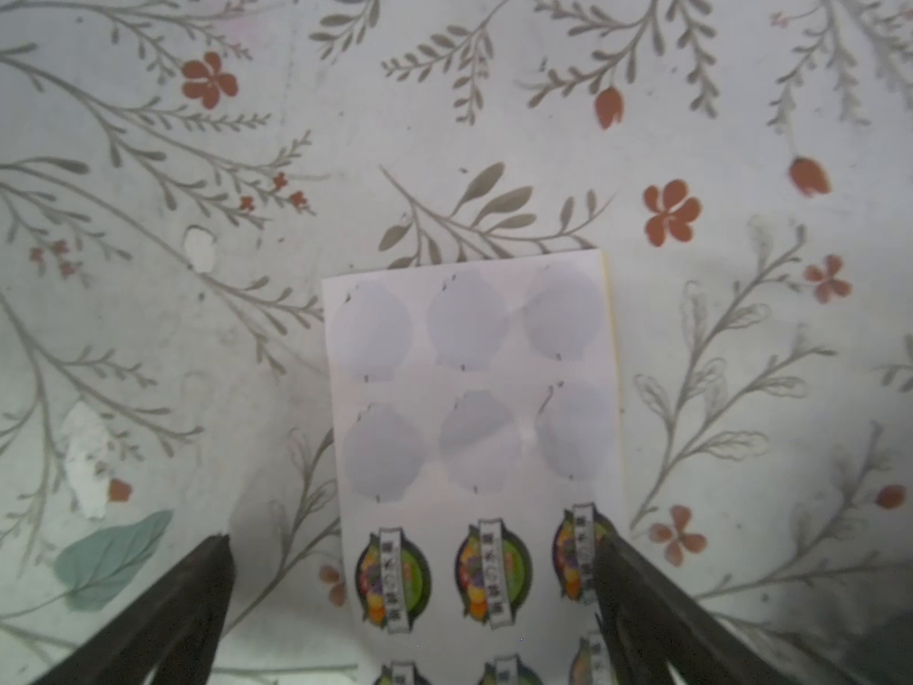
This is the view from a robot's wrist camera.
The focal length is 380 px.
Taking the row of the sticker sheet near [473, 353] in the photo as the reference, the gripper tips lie below it.
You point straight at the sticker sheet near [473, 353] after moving 1cm to the right and 4cm up.
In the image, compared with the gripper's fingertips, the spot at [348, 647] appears lower.
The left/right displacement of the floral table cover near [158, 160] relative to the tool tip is 7cm to the left.
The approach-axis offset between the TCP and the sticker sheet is 2cm.
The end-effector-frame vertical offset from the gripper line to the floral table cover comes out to 8cm up.
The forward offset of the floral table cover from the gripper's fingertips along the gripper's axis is 4cm.
